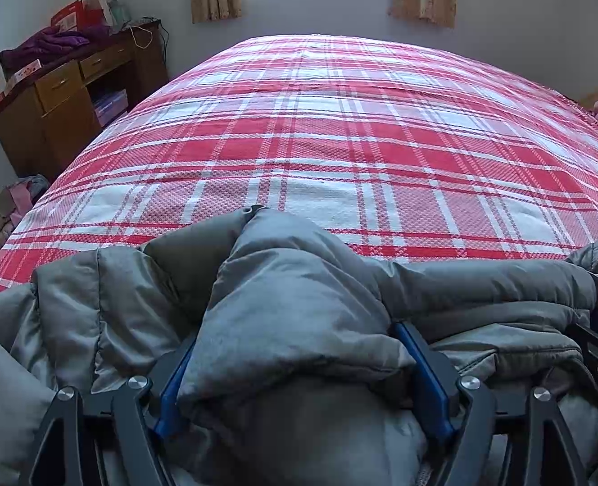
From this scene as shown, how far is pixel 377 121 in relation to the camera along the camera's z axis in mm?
241

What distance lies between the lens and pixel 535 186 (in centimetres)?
18.3

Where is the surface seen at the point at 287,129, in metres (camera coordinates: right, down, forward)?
(-0.010, -0.099, 0.228)

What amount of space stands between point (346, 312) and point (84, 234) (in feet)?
0.600

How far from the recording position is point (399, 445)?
6.1 cm

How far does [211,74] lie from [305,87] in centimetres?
21.7

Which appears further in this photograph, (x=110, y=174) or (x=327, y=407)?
(x=110, y=174)

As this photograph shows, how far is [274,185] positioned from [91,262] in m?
0.117

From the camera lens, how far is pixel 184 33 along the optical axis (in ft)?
4.463

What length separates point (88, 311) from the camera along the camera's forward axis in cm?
9.5

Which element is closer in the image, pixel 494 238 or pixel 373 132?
pixel 494 238

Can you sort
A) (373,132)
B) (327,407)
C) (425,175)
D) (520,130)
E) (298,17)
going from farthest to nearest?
(298,17) > (520,130) > (373,132) > (425,175) > (327,407)

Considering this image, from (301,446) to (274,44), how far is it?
2.736 feet

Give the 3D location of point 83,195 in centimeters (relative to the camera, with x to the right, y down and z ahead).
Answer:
(-18.9, -4.3, 18.7)

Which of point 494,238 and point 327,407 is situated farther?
point 494,238

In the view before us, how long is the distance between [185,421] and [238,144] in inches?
7.78

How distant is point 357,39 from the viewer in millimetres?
717

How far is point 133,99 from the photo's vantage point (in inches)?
54.22

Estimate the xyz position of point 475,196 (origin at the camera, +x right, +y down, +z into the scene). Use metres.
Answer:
(0.128, -0.035, 0.171)

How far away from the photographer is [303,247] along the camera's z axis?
95 millimetres

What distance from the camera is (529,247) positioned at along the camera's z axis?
139mm

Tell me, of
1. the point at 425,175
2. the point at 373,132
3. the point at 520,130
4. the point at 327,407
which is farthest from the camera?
the point at 520,130
